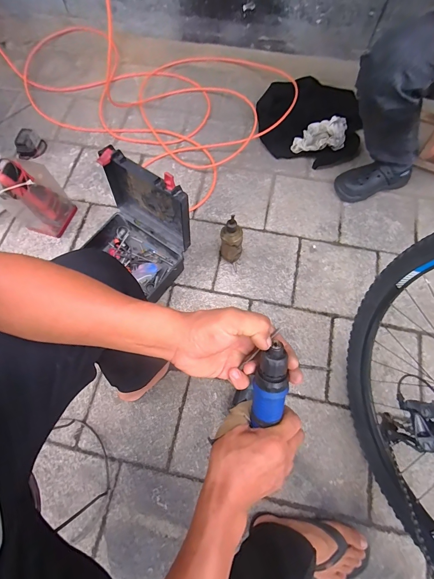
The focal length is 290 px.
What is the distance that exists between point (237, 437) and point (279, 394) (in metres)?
0.083

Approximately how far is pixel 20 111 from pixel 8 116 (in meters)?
0.047

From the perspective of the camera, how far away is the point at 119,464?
2.448 feet

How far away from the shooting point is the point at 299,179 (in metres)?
1.042

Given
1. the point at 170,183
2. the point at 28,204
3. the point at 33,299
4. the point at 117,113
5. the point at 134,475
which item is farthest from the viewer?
the point at 117,113

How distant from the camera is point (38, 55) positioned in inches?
51.55

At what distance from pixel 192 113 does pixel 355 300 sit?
3.126 ft

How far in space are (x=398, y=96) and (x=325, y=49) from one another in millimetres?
801

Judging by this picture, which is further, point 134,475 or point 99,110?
point 99,110

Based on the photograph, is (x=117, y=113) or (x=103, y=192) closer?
(x=103, y=192)

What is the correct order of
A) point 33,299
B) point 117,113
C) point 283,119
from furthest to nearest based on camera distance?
point 117,113 → point 283,119 → point 33,299

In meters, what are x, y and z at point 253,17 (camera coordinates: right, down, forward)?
(0.147, -1.112, 1.186)

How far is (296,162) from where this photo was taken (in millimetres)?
1067

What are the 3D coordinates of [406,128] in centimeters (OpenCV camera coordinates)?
(50.5, -42.7, 77.2)

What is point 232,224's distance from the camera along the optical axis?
2.553ft

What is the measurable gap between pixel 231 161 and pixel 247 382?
0.922 m

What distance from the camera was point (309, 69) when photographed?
3.927ft

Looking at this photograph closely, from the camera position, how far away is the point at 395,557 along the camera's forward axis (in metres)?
0.661

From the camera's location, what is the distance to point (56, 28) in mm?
1302

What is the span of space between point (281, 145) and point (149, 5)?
2.717 ft

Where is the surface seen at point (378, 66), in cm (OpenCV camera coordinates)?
(35.0, -48.4, 63.1)

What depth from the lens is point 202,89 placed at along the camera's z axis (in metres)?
1.219

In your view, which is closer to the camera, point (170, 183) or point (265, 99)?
point (170, 183)
